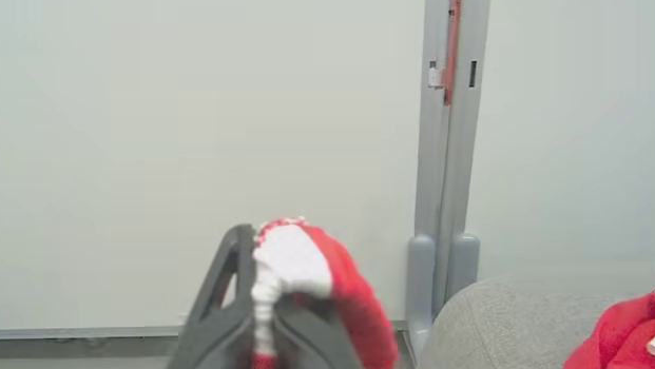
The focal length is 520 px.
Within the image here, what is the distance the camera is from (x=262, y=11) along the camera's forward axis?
0.698 metres

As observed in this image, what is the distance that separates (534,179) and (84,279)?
2.359 feet

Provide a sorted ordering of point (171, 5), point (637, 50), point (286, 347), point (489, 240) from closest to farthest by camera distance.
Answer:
point (286, 347) → point (171, 5) → point (637, 50) → point (489, 240)

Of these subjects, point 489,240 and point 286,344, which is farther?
point 489,240

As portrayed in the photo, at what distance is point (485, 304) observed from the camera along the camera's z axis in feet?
1.602

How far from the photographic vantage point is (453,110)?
768 millimetres

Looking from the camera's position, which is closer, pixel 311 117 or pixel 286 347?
pixel 286 347

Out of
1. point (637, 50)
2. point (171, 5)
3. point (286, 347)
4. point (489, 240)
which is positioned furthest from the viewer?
point (489, 240)

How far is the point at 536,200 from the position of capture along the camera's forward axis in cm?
81.9

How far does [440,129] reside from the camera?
0.779 m

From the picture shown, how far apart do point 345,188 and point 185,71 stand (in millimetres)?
291

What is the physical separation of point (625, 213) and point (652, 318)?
0.529 m

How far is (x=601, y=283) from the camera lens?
0.477 metres

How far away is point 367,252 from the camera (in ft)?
2.722

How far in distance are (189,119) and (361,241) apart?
0.324m

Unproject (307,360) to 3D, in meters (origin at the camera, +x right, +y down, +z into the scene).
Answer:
(-0.003, 0.026, 0.076)

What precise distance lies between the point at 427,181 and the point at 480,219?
0.102 m

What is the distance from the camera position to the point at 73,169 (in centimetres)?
74.7

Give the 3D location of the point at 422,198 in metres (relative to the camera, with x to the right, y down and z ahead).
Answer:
(0.139, 0.022, 0.810)

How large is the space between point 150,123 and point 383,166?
0.349 meters

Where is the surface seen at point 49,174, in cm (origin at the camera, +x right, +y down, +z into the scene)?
(-42.9, -1.6, 74.5)

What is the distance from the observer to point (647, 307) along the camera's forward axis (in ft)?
1.174
